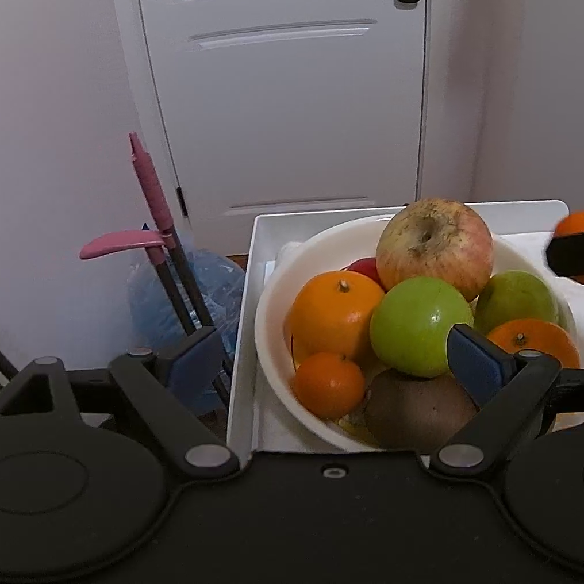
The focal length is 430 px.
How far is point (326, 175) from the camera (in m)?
1.303
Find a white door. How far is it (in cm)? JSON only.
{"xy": [284, 27], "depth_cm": 101.4}
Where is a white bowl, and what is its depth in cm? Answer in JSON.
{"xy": [272, 297], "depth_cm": 26.3}
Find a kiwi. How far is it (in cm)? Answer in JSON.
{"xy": [419, 403], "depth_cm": 19.4}
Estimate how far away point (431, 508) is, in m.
0.050
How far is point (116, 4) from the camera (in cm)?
90.2
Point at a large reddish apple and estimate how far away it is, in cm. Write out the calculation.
Position in the image: (434, 246)
Edge pixels: (378, 240), (493, 255)
Size in the image = √((493 - 378)² + (255 - 240)²) = 116 px
Actual size ≈ 6.8 cm
Depth = focal length · actual size / size in the image = 430 · 6.8 / 116 = 25.2 cm
